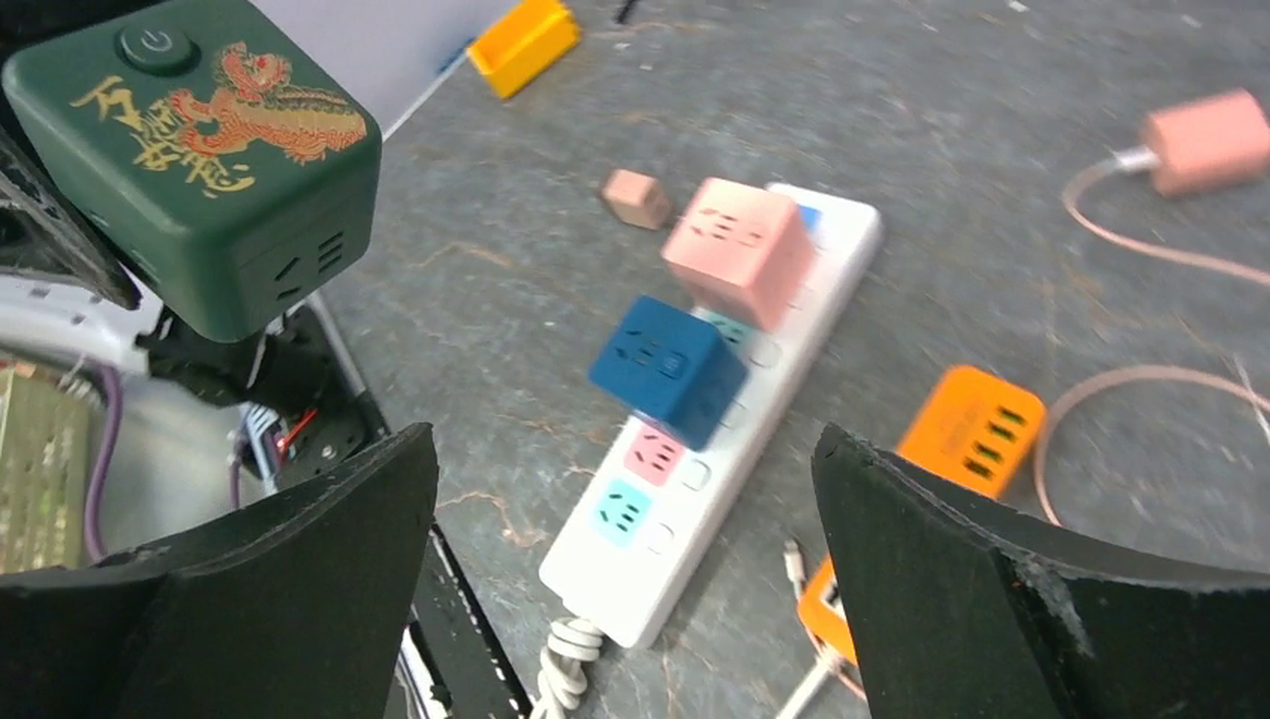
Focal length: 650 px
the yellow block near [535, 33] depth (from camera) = 24.4 inches.
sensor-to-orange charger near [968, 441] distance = 12.7 inches.
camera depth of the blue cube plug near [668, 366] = 13.4 inches.
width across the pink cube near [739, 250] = 3.1 inches.
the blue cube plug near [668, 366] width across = 3.1 inches.
